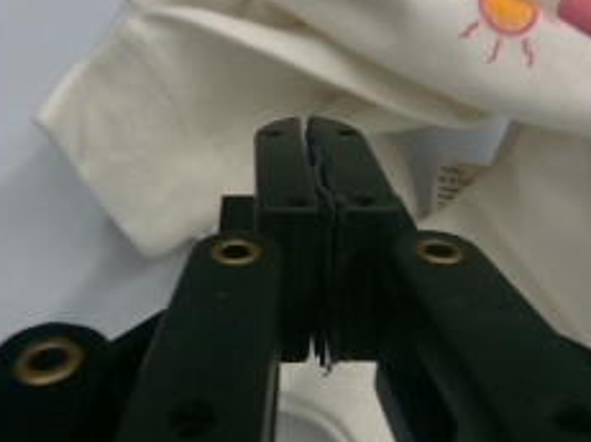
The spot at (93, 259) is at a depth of 173 mm.
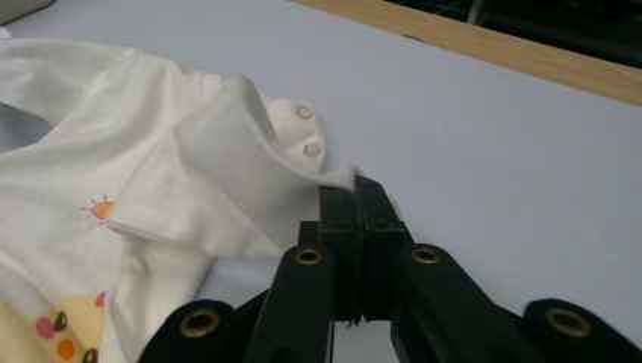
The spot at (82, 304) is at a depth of 187 mm.
